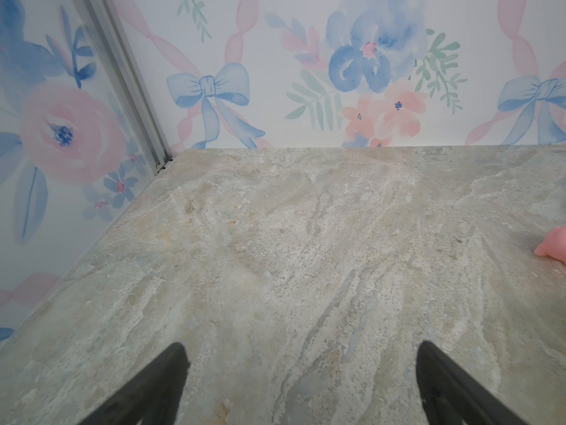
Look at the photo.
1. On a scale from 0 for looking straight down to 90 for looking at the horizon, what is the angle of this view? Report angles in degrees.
51
